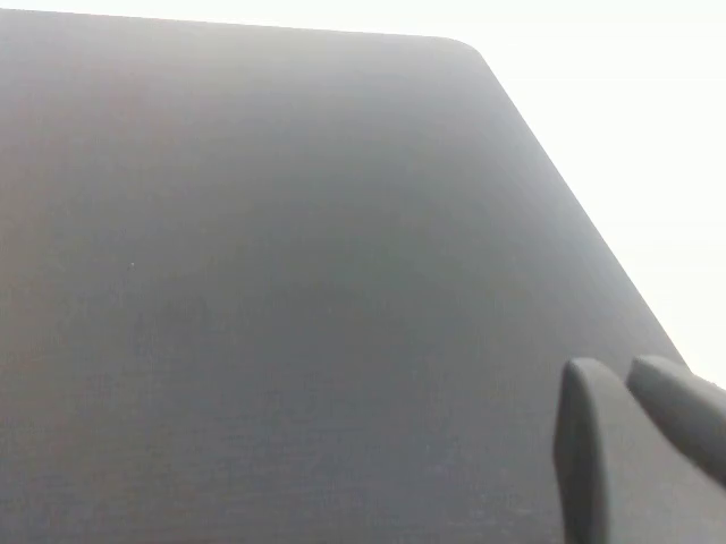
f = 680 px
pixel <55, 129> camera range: 40.1 cm
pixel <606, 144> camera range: 51.5 cm
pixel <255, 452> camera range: 26.6 cm
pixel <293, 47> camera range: 54.5 cm
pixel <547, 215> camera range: 43.0 cm
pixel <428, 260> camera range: 37.3 cm
